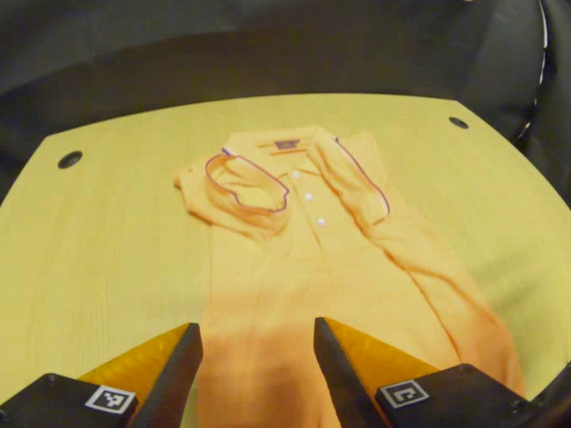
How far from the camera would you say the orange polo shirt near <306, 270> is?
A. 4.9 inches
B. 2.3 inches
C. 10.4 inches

C

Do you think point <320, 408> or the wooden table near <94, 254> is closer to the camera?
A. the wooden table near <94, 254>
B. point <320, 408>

B

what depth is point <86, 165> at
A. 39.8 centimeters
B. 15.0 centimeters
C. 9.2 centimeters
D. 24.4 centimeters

A

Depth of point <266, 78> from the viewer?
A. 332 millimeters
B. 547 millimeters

B

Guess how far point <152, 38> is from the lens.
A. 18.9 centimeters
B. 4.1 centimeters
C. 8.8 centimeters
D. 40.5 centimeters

D

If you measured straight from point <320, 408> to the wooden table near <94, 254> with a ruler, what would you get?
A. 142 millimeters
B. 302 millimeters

B

